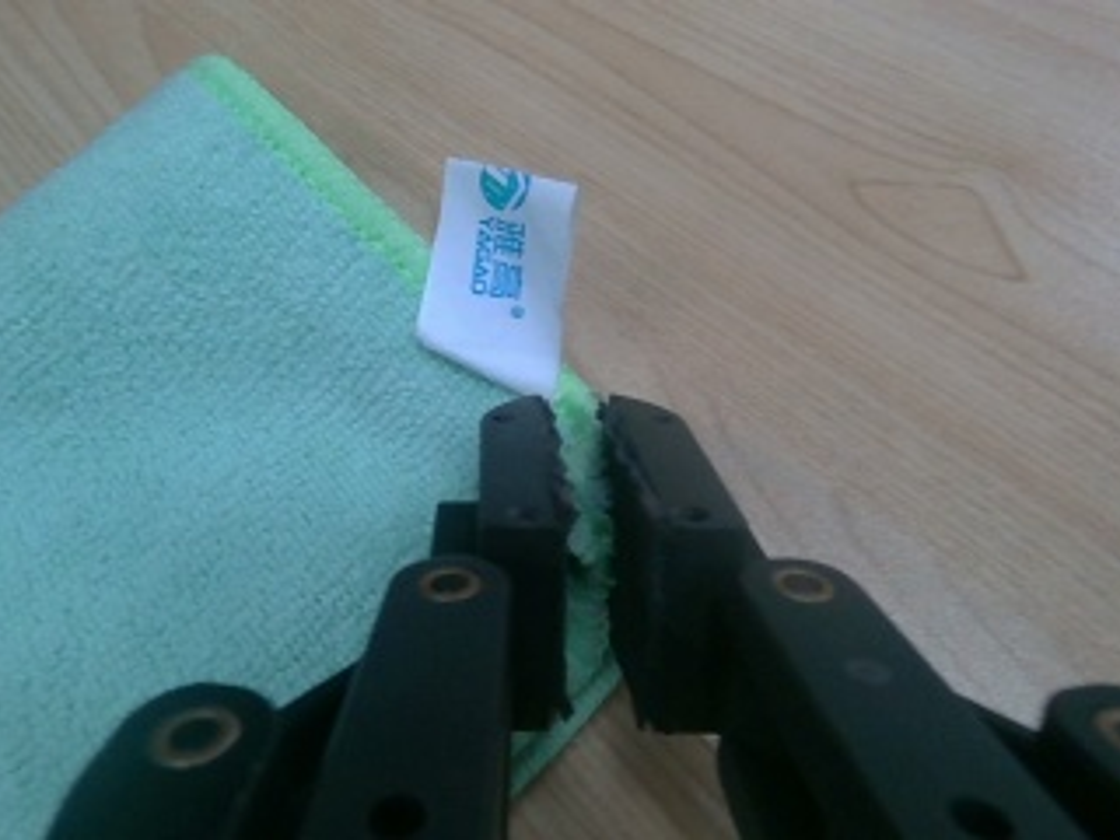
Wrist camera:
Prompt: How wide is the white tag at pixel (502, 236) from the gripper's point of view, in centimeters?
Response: It measures about 2.1 centimeters.

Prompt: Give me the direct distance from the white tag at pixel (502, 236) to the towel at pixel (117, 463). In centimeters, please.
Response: ~6.5 centimeters

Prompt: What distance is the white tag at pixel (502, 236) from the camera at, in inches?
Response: Its depth is about 4.6 inches.

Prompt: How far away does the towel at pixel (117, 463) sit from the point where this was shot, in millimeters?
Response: About 108 millimeters from the camera.

